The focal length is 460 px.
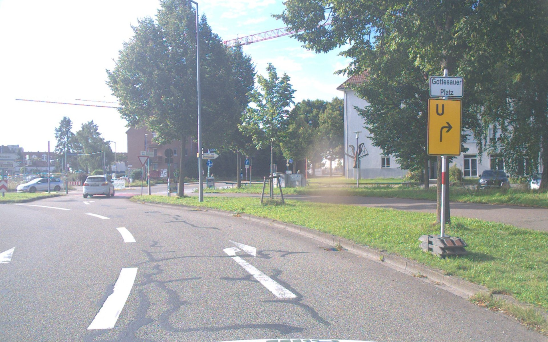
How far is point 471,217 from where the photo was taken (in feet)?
40.3

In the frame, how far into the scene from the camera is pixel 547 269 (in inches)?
251

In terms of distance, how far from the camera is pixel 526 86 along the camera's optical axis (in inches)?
868

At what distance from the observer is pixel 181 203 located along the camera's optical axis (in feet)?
72.3

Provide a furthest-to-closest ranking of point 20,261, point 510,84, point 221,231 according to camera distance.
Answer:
point 510,84, point 221,231, point 20,261

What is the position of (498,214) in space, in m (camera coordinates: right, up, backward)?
(6.67, -1.33, -14.00)

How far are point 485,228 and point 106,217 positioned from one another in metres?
12.4

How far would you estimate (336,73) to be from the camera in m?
12.6

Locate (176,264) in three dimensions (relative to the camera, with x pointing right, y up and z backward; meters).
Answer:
(-1.70, -1.54, -7.72)

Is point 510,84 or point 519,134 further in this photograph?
point 519,134

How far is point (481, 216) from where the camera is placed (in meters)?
13.6

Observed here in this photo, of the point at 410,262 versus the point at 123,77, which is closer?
the point at 410,262

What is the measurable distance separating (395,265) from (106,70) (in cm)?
2280

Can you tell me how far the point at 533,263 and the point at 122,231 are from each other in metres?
9.47

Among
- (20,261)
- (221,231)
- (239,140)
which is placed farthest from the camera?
(239,140)

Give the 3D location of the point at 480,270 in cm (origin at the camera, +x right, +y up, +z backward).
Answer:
(277, -134, -632)

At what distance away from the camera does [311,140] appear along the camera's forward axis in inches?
3030

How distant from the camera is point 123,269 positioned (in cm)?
731

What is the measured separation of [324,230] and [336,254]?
2489 mm

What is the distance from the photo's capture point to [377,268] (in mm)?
7317

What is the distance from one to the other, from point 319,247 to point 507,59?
4992 millimetres

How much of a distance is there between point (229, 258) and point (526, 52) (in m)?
6.92

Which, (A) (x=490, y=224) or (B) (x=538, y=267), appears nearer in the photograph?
(B) (x=538, y=267)
